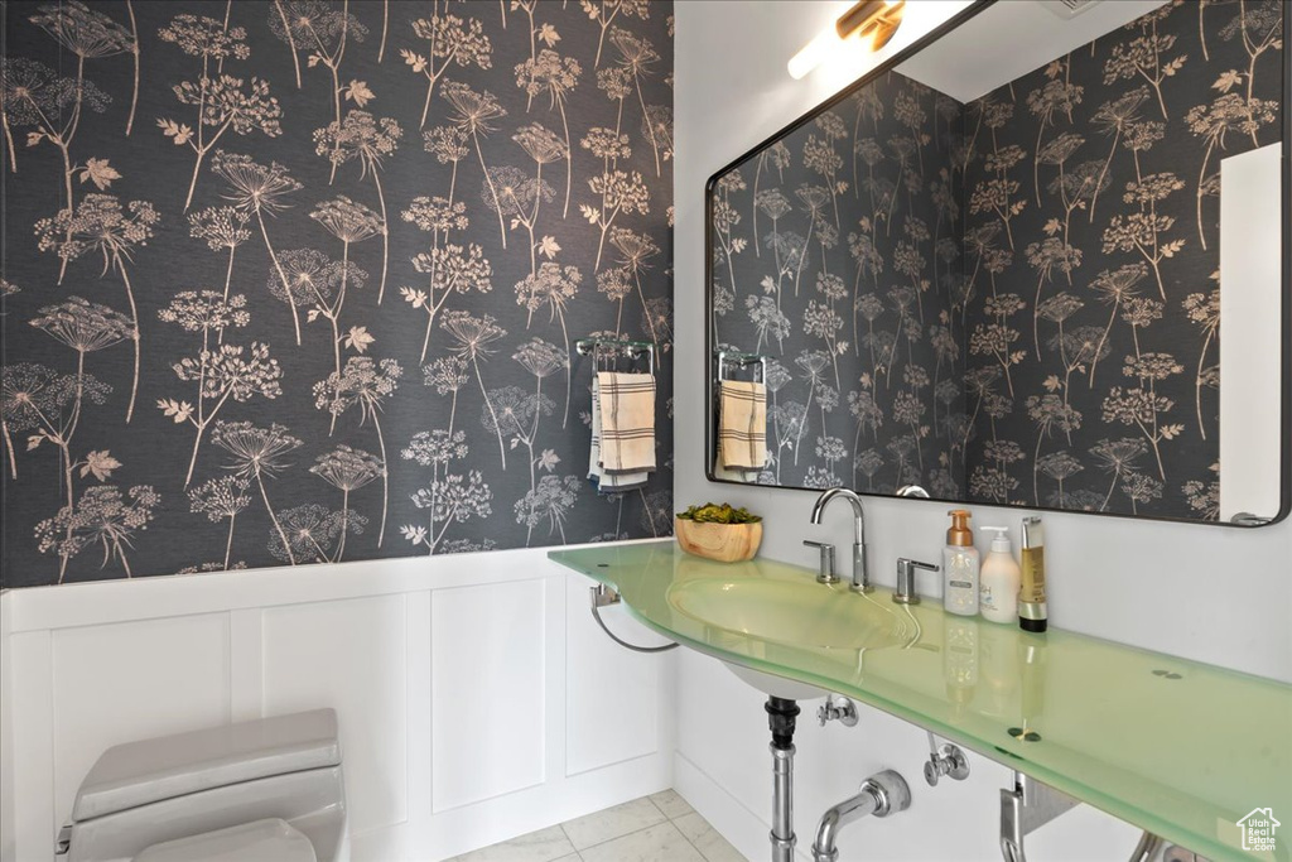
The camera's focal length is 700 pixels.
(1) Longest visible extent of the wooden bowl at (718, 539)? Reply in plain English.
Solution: Judging from the image, the wooden bowl at (718, 539) is about 0.22 m long.
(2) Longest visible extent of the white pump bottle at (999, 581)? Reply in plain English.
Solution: Judging from the image, the white pump bottle at (999, 581) is about 0.16 m long.
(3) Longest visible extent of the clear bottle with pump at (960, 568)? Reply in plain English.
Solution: Judging from the image, the clear bottle with pump at (960, 568) is about 0.19 m long.
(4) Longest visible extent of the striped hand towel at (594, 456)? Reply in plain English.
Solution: Judging from the image, the striped hand towel at (594, 456) is about 0.33 m long.
